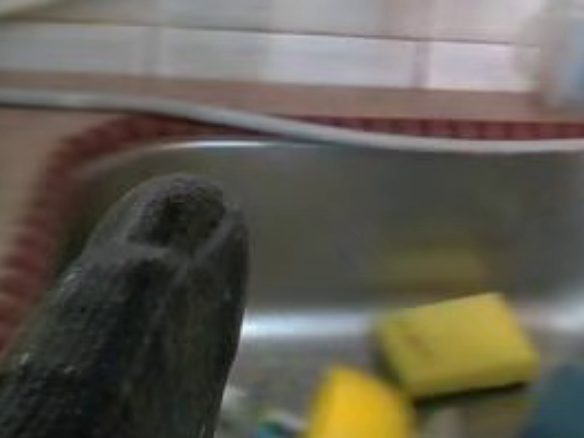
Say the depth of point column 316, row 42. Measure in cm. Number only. 61.1
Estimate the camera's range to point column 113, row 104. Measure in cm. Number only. 54.8
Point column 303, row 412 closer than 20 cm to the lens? No.
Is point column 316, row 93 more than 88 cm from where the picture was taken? No.
